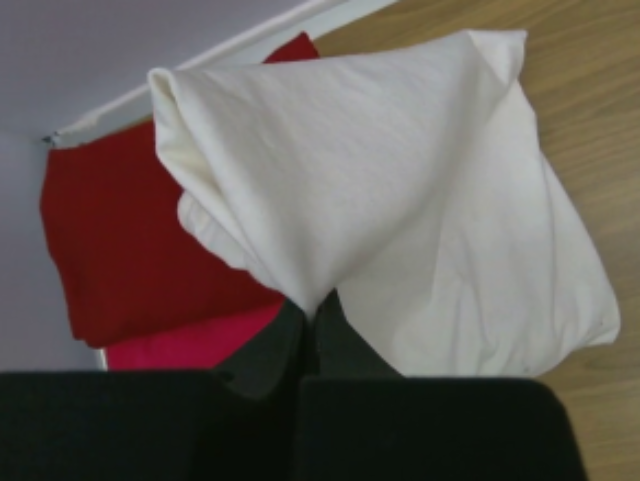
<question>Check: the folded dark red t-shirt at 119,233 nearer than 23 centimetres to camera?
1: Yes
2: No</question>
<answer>2</answer>
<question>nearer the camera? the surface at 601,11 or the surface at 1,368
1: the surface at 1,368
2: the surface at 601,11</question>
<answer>2</answer>
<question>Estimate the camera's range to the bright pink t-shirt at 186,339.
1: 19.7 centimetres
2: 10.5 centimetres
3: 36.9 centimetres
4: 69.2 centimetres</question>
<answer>3</answer>
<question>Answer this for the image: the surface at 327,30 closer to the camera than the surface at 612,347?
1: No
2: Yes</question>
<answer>1</answer>
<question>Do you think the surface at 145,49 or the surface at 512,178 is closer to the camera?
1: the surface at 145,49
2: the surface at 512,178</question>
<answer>2</answer>
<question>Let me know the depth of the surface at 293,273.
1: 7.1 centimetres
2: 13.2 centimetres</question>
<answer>2</answer>
